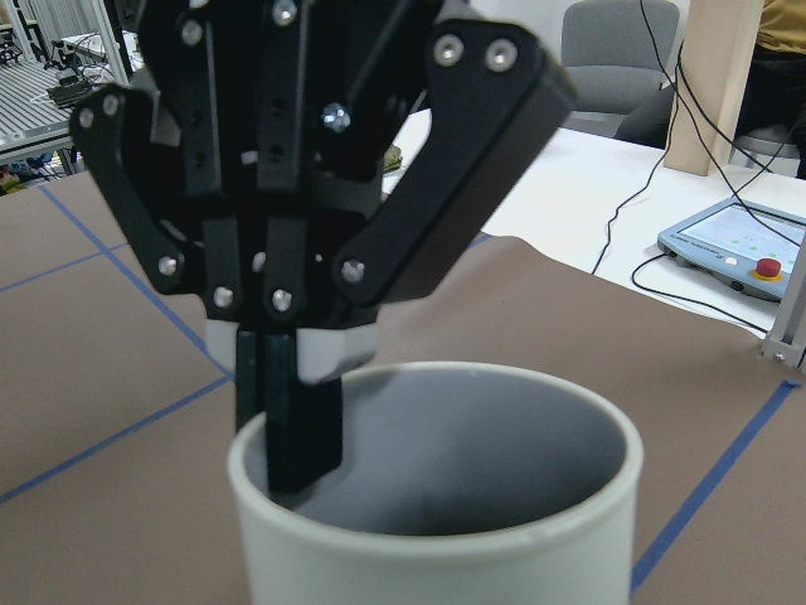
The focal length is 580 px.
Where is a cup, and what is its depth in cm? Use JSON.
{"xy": [442, 556], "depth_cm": 9.8}
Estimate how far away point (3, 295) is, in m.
0.784
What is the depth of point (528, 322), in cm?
64.0
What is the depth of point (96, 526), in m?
0.461
